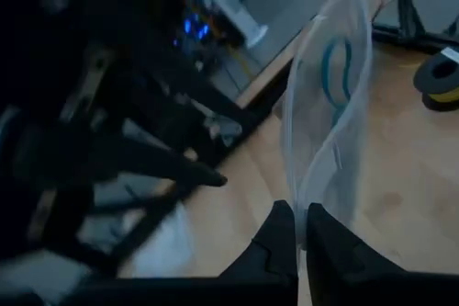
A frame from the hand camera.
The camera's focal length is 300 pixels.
| end effector tip to the yellow roll distance (mm) | 307 |
